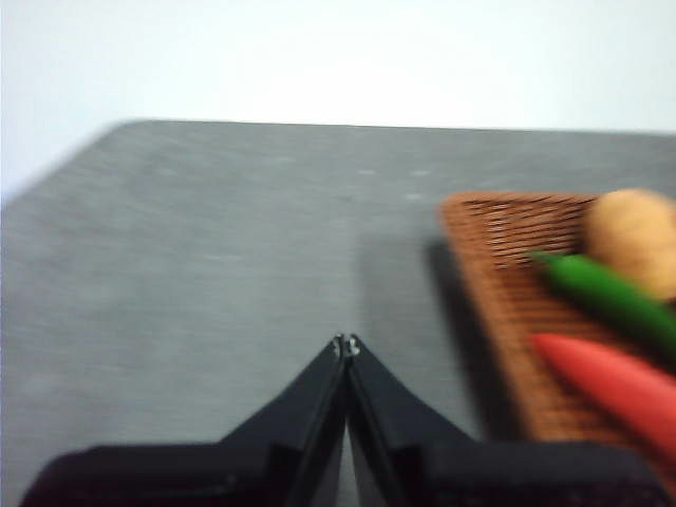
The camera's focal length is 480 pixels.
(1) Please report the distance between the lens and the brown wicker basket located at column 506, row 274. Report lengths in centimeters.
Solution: 38.5 centimeters
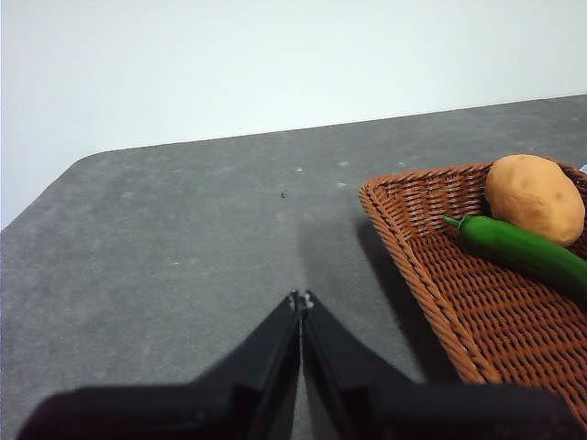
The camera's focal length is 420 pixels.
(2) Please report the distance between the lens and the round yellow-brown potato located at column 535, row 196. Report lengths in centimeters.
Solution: 33.0 centimeters
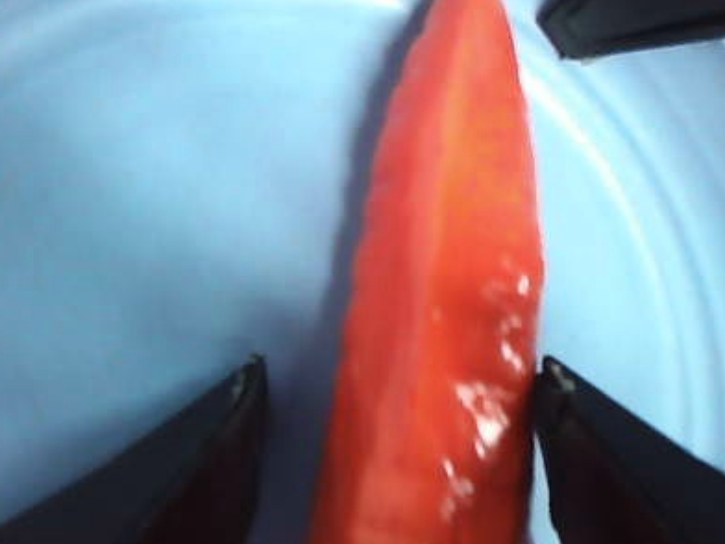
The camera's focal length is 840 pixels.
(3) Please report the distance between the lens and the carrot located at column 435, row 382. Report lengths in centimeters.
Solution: 11.9 centimeters
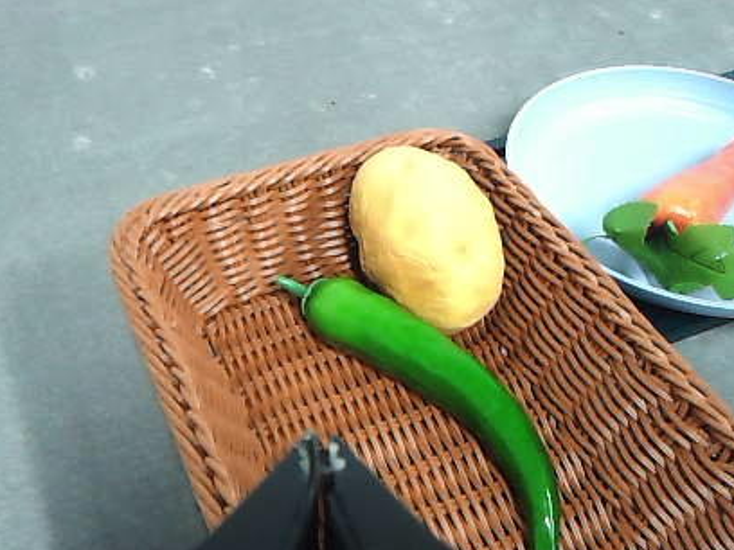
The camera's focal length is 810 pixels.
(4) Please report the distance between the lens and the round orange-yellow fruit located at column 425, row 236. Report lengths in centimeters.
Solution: 36.3 centimeters
